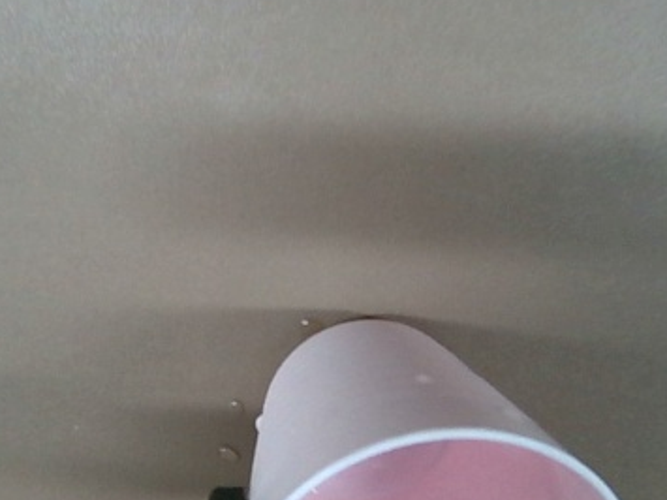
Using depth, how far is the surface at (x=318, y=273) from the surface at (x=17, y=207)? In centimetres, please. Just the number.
8.5
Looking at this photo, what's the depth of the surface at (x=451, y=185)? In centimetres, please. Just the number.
20.1
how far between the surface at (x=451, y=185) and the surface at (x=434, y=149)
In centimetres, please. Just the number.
1.1
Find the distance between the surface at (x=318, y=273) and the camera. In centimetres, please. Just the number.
20.5
